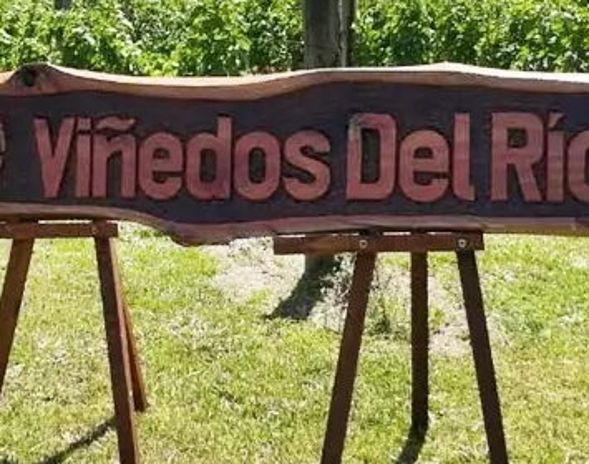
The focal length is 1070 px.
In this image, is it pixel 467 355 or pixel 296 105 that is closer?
pixel 296 105

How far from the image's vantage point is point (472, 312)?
383 centimetres

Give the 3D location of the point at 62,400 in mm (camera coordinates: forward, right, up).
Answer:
(4801, -1046, -758)

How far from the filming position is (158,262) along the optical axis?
7072mm

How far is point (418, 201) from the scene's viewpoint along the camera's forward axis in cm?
379

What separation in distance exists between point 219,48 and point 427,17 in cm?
318

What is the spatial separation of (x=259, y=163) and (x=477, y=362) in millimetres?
1045

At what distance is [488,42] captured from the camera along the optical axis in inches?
470

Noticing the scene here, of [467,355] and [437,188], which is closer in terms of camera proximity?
[437,188]

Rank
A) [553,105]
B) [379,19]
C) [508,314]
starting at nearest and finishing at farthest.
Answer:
[553,105] → [508,314] → [379,19]

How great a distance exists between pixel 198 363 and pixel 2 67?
8.17 metres

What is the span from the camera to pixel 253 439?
172 inches

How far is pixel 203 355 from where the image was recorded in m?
5.39

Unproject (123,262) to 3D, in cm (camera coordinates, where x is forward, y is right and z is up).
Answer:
(709, -114, -20)

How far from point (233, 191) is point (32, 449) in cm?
135

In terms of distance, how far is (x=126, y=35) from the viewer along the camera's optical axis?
33.5ft

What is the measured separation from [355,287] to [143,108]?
3.30 feet

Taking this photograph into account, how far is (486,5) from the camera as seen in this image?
12.4 metres

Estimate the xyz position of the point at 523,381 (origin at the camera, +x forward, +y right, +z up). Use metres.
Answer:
(5.16, 1.09, -0.71)

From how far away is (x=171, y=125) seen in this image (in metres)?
3.85

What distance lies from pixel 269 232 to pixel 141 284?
2887 millimetres

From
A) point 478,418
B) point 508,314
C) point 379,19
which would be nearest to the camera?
point 478,418
